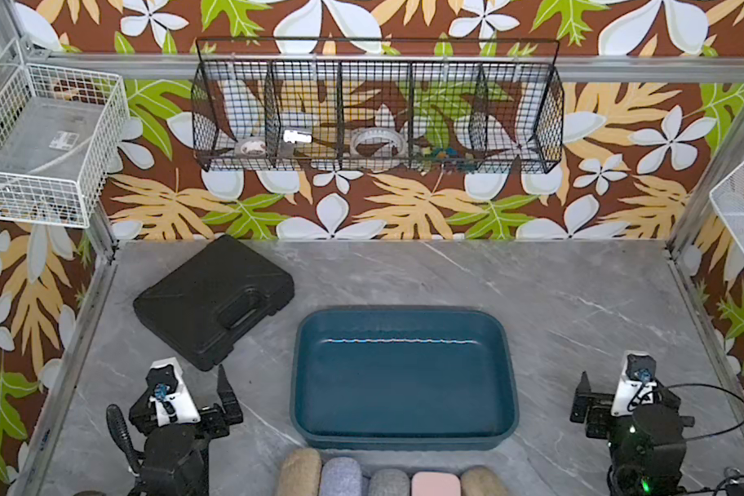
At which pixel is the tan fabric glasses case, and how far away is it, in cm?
(297, 489), 83.8 cm
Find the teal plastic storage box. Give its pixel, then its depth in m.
(424, 374), 1.033 m
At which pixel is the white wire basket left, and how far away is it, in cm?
(34, 142), 86.6 cm
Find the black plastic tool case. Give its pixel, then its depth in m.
(198, 308), 1.058 m
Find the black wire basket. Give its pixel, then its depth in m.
(272, 104), 0.978 m
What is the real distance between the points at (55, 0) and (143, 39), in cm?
12.9
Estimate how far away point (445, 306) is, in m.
1.13
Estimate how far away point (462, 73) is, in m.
0.94
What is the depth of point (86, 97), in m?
0.95
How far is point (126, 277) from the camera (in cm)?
118.0
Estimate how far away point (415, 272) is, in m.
1.20
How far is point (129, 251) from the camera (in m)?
1.24
